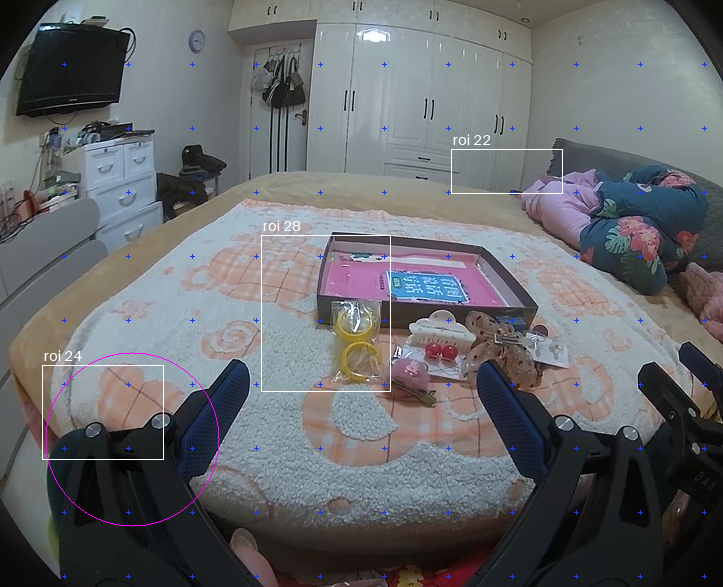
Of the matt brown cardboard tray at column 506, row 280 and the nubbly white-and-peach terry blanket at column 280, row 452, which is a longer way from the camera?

matt brown cardboard tray

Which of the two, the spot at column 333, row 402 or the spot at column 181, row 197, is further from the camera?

spot at column 181, row 197

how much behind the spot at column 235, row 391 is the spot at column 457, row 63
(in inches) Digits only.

77.2

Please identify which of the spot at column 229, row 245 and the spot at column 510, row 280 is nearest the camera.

spot at column 510, row 280

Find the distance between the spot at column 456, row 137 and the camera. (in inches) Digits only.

97.3

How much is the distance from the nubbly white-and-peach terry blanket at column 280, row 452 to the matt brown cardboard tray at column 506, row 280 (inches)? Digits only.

16.6

